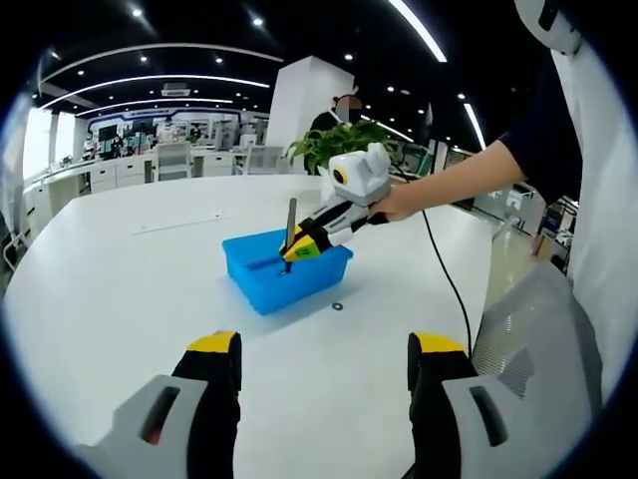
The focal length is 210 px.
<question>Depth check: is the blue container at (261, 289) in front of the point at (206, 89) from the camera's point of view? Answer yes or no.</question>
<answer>Yes.</answer>
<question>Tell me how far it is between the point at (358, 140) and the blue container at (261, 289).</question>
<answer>593 millimetres or so.</answer>
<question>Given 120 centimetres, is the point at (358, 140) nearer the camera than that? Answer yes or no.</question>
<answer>Yes.</answer>
